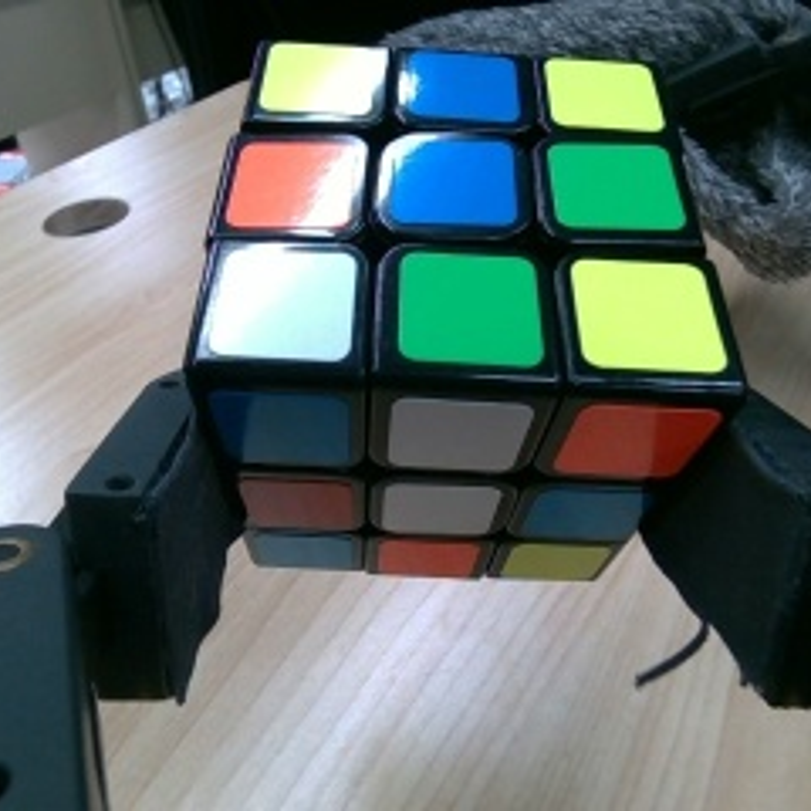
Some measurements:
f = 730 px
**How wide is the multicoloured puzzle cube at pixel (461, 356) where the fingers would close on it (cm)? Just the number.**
6.0

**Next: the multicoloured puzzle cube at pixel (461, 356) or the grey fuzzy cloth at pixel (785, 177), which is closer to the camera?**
multicoloured puzzle cube

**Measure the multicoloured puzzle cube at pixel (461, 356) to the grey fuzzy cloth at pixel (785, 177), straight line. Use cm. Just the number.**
16.4

